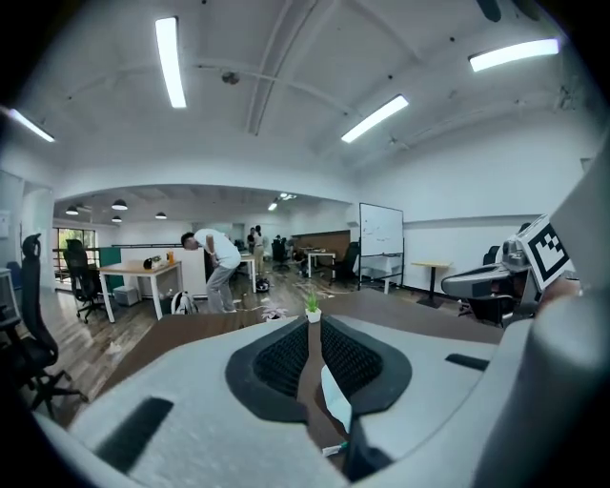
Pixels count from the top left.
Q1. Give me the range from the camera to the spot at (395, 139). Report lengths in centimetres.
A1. 203

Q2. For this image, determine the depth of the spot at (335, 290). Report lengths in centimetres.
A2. 297

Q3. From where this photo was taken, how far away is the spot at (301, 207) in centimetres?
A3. 570

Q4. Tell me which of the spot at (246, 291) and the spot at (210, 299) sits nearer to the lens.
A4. spot at (210, 299)

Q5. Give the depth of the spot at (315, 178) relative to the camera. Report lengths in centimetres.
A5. 323

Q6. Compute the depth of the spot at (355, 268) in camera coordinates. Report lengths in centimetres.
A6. 323

